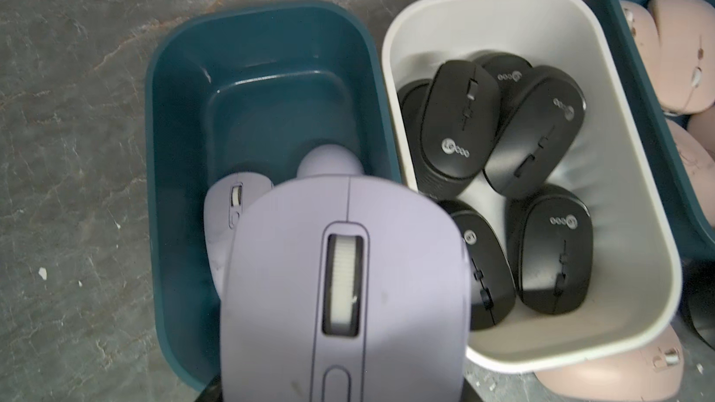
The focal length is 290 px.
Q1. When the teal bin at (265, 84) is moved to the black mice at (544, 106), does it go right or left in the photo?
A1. right

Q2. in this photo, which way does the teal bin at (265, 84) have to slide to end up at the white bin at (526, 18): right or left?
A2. right

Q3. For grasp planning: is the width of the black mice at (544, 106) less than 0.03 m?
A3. no

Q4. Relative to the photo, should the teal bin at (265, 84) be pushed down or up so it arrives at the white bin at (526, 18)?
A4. up

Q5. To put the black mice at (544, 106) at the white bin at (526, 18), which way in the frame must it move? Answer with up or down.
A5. up

